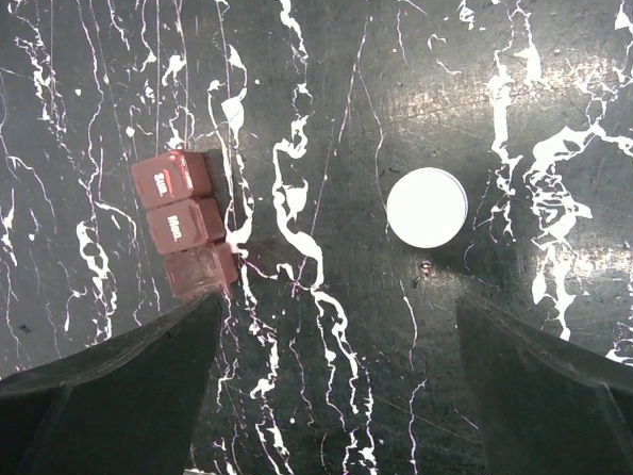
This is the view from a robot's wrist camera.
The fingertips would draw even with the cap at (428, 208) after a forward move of 66 mm.
